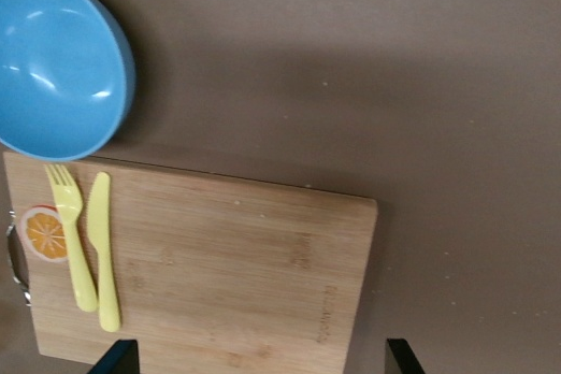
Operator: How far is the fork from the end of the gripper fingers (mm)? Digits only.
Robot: 280
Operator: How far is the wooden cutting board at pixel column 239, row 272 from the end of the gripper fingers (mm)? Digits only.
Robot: 219
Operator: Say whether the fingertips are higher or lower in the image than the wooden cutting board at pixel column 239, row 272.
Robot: lower
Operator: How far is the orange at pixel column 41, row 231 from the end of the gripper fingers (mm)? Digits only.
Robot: 312
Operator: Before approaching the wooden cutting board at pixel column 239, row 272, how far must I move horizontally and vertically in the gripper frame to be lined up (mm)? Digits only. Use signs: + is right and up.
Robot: -36, -31
